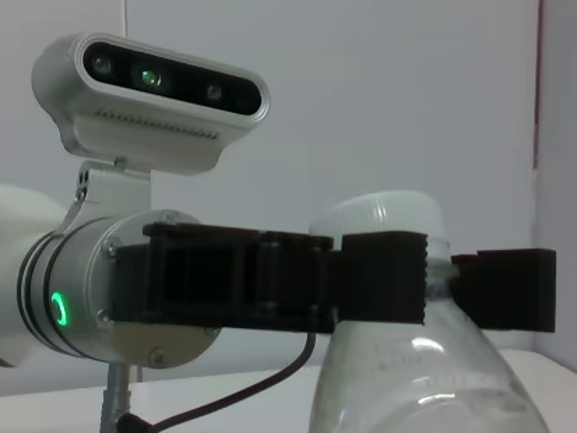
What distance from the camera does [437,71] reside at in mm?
816

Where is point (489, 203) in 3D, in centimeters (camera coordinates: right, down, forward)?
(20.0, -1.3, 85.4)

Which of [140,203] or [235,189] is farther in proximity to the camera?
[235,189]

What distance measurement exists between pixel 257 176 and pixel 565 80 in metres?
0.30

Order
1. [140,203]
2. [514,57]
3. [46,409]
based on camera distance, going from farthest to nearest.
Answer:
[514,57]
[46,409]
[140,203]

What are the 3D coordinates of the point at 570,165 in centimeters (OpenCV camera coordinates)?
(26.0, -4.7, 79.6)

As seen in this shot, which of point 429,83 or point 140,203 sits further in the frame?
point 429,83

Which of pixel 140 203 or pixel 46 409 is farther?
pixel 46 409

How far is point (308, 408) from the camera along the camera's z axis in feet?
2.37

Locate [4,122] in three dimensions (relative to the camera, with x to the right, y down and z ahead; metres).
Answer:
(-0.246, -0.082, 0.725)

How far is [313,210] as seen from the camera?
2.663 ft

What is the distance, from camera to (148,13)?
741 mm

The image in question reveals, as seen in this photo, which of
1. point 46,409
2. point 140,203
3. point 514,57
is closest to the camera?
point 140,203

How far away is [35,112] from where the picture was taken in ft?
2.40

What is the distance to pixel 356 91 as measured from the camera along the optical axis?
0.80 m

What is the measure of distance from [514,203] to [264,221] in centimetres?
25.6

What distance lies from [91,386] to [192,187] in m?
0.21

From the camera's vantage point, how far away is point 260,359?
82.5 cm

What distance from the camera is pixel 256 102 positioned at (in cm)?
32.9

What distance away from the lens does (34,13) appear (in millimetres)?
715

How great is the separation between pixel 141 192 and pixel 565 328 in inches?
22.98

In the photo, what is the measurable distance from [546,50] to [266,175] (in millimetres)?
294

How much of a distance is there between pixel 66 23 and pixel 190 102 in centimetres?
45.3
